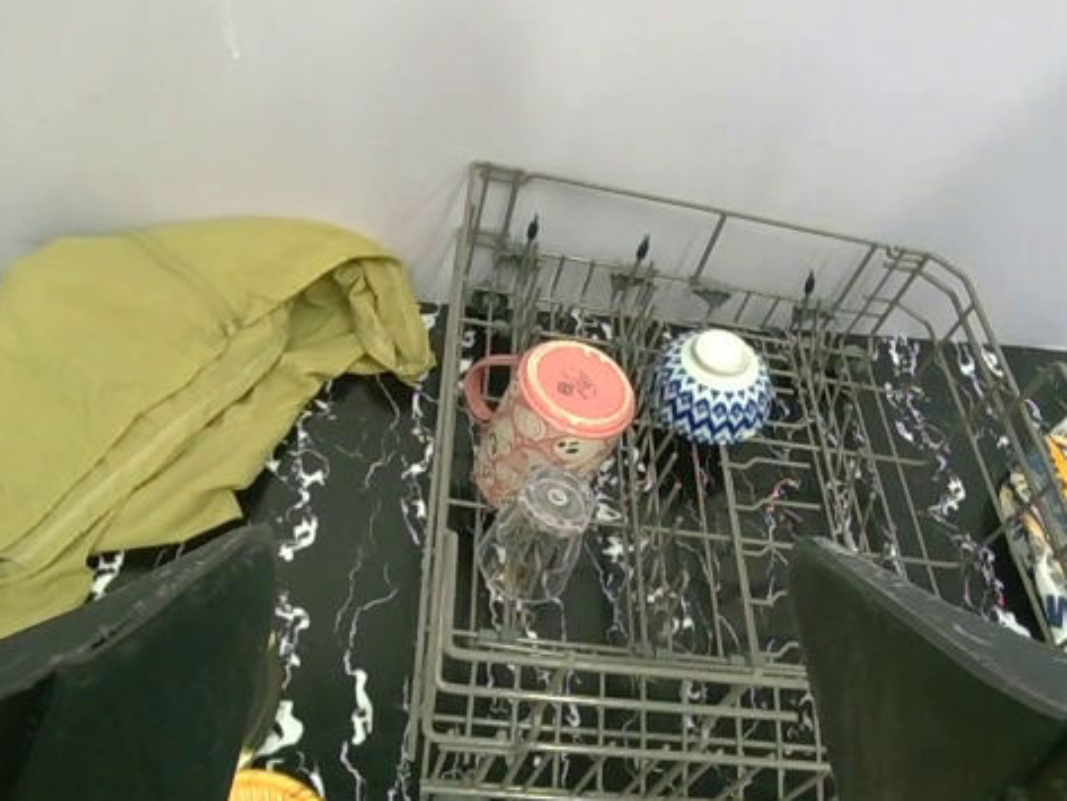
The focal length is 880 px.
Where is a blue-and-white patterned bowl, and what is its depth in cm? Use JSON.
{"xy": [713, 380], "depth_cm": 73.8}
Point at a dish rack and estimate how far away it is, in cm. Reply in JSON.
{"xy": [594, 711], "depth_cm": 63.3}
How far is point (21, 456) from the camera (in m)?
0.613
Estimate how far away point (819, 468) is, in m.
0.824
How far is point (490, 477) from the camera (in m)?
0.655
